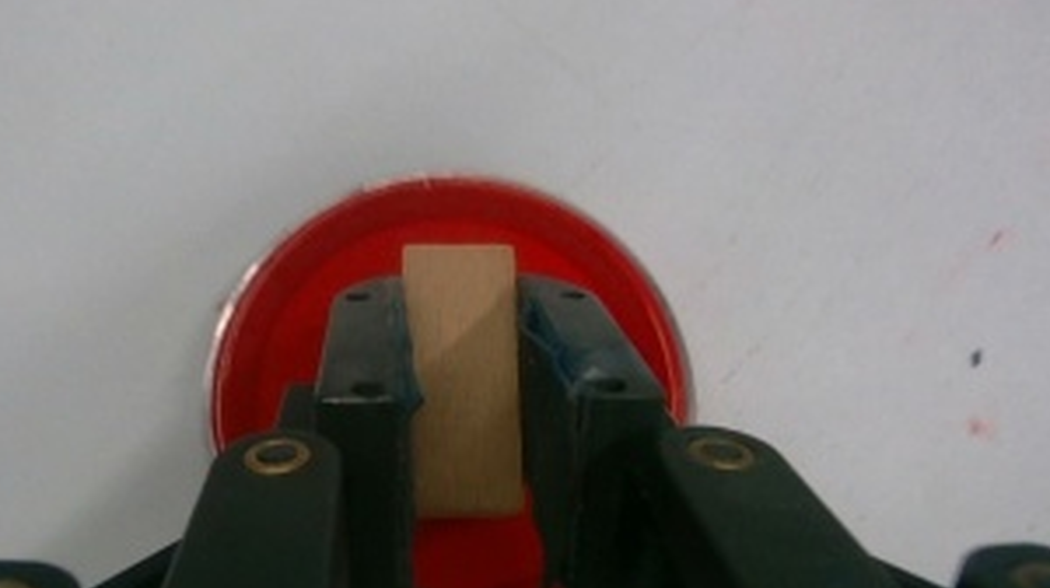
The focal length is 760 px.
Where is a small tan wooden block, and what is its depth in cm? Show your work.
Position in the image: (460, 278)
Edges: (457, 247), (469, 513)
Size in pixels = sqrt((469 - 457)^2 + (513 - 247)^2) = 266 px
Real size ≈ 3.7 cm
Depth = focal length * real size / size in pixels = 760 * 3.7 / 266 = 10.6 cm
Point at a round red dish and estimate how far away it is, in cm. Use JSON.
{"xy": [477, 558], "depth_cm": 11.9}
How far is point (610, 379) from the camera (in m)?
0.085
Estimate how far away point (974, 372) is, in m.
0.138
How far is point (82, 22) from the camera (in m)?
0.155
